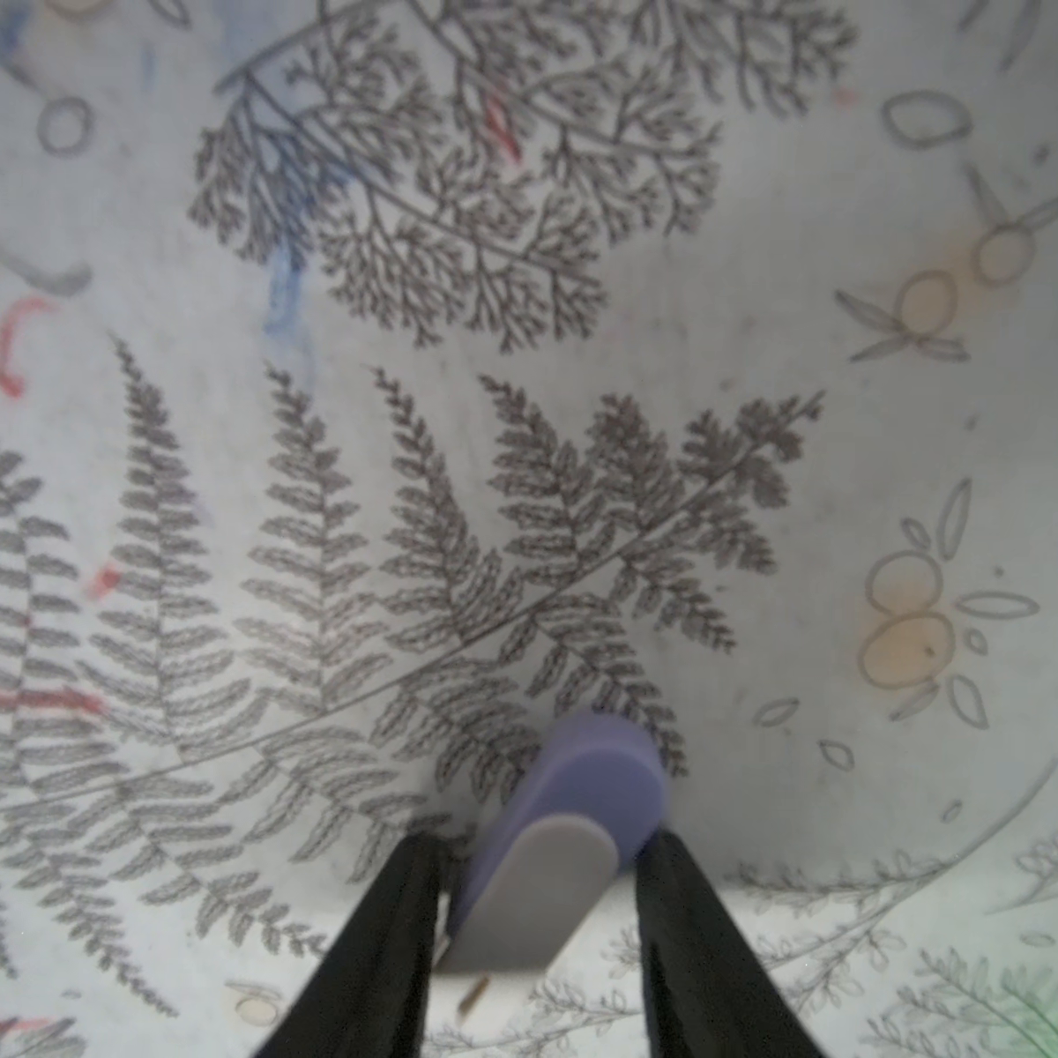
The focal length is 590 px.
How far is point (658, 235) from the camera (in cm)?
6.6
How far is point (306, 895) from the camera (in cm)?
10.0
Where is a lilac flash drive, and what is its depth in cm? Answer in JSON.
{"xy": [583, 813], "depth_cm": 8.6}
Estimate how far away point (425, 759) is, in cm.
9.0
